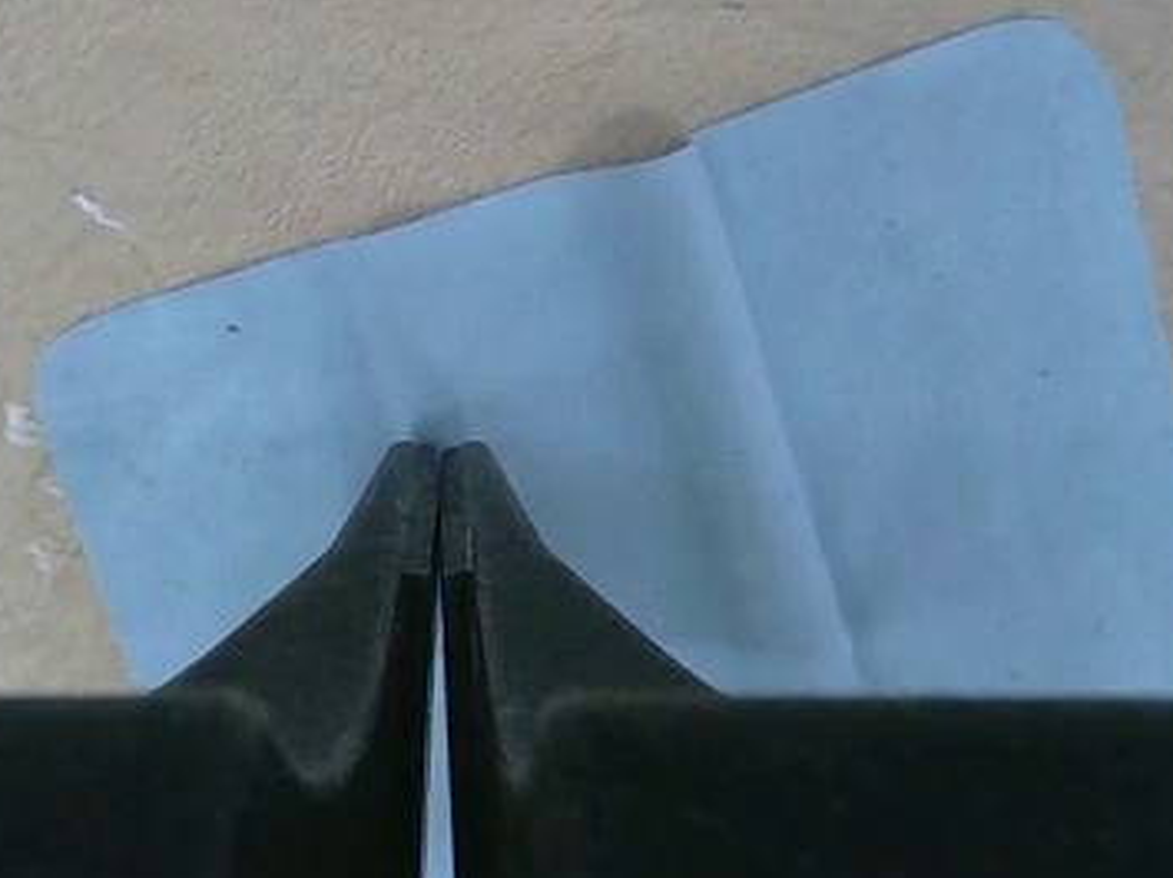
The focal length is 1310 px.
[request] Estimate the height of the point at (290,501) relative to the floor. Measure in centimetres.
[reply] Approximately 0 cm.
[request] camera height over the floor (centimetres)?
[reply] Approximately 15 cm.
